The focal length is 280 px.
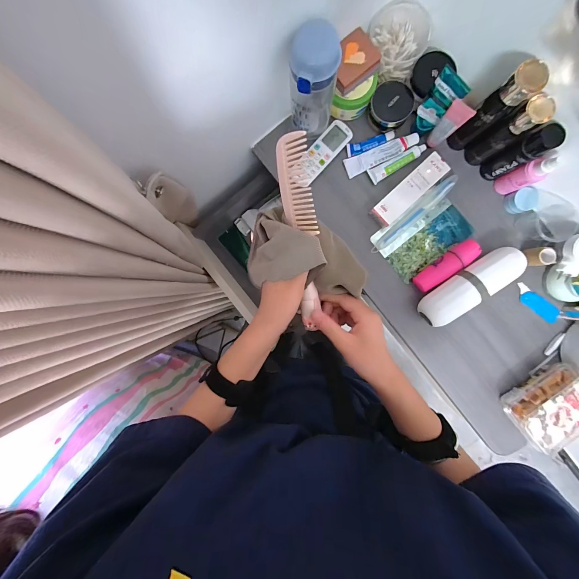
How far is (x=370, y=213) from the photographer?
0.557m

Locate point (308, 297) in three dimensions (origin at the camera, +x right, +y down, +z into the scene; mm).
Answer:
(22, 10, 331)

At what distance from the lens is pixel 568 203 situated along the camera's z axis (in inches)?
19.20

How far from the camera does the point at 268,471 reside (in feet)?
0.823

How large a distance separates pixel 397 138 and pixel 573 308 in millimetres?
488

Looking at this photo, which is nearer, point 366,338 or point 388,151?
point 366,338

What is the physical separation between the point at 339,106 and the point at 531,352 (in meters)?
0.623

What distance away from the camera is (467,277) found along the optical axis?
506 mm

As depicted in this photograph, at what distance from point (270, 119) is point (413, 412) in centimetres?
54.6

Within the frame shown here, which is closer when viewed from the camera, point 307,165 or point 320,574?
point 320,574

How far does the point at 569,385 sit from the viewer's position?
19.79 inches

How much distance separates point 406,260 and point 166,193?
18.14 inches

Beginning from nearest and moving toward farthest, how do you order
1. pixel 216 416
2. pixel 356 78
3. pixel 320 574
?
pixel 320 574, pixel 216 416, pixel 356 78

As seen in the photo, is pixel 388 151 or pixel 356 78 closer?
pixel 356 78

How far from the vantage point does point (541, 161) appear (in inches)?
17.75

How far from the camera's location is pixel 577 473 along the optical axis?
1.313 m

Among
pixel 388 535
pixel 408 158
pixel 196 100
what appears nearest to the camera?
pixel 388 535

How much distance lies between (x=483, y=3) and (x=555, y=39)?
0.322 metres

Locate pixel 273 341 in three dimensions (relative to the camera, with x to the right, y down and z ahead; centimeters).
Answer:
(-1.9, 6.1, 32.3)

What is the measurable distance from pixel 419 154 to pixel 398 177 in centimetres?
5.7

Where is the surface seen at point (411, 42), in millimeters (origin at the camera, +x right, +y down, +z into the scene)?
(220, -448, 502)

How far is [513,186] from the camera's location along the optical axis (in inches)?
19.94

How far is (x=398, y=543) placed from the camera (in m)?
0.212
